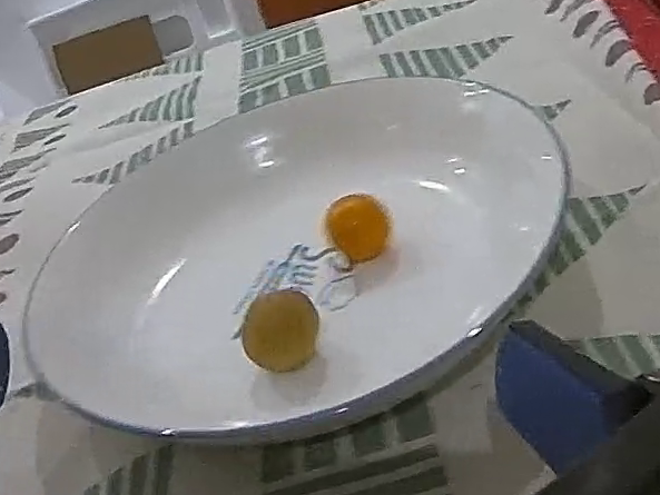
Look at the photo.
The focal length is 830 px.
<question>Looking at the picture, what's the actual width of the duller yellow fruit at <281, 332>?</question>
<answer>Somewhere near 2.7 cm.</answer>
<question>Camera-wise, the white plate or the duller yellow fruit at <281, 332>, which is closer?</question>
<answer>It's the duller yellow fruit.</answer>
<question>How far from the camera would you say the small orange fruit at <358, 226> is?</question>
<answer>Approximately 31.5 cm.</answer>
